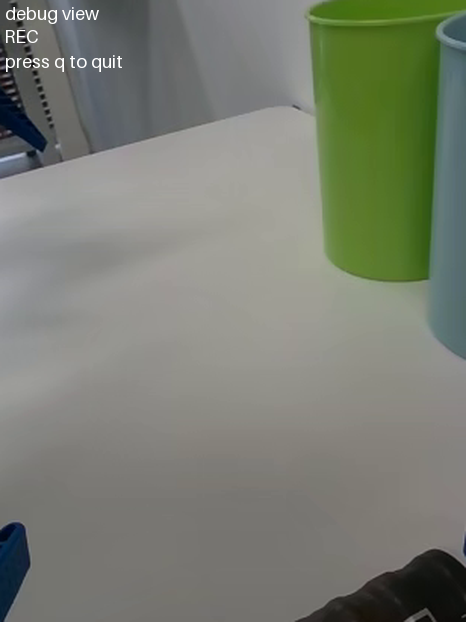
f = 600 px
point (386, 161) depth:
50.2 centimetres
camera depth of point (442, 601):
23.3 centimetres
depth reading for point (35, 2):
163.9 centimetres
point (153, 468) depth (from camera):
40.8 centimetres
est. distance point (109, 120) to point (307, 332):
206.1 centimetres
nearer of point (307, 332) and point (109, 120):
Point (307, 332)
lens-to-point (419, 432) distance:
40.2 centimetres
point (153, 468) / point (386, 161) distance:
31.0 centimetres
